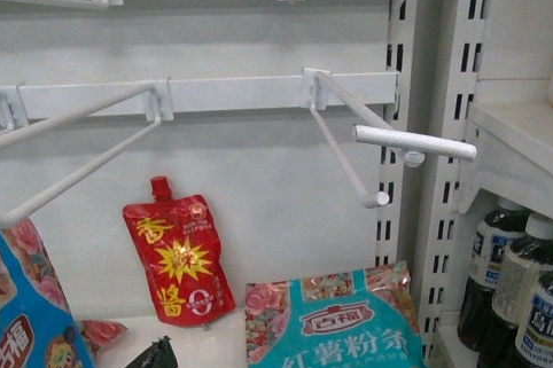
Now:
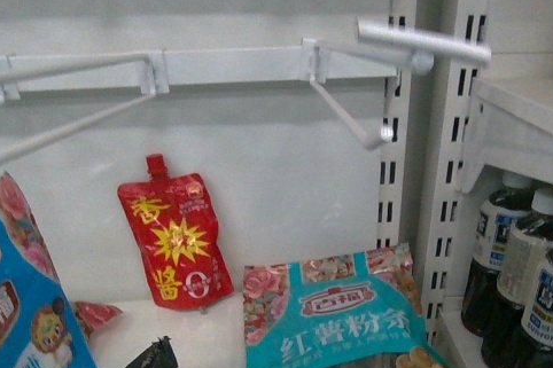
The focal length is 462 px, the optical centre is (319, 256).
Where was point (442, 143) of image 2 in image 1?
[439, 164]
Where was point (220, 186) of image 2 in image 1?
[222, 205]
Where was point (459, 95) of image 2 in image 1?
[456, 119]
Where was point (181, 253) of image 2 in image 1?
[185, 272]
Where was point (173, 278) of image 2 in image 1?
[177, 295]
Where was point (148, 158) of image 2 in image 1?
[152, 181]
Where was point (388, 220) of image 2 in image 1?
[386, 238]
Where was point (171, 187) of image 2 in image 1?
[175, 208]
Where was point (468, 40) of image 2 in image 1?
[465, 67]
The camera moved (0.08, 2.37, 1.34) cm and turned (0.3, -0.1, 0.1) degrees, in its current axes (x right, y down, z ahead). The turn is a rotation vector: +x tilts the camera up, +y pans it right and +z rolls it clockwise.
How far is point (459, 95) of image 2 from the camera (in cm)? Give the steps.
Same point in image 1: (456, 119)
Lens distortion: small
With the camera's turn undone = (456, 119) rotated by (-0.3, 0.1, -0.1) degrees = (456, 121)
Disparity in y = 121 - 95 = 26 px
Pixels from centre = 121 - 256 = -135 px
Depth = (focal length * move down - pixels from centre * move ahead) / disparity = (462 * 2.37 - (-135) * 1.34) / 26 = (1094.94 - (-180.9)) / 26 = 1275.84 / 26 = 49.1 cm
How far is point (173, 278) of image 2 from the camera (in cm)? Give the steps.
Same point in image 1: (177, 295)
Lens distortion: small
With the camera's turn undone = (177, 295) rotated by (-0.3, 0.1, -0.1) degrees = (178, 298)
Disparity in y = 298 - 278 = 20 px
Pixels from centre = 298 - 256 = 42 px
Depth = (focal length * move down - pixels from centre * move ahead) / disparity = (462 * 2.37 - 42 * 1.34) / 20 = (1094.94 - 56.28) / 20 = 1038.66 / 20 = 51.9 cm
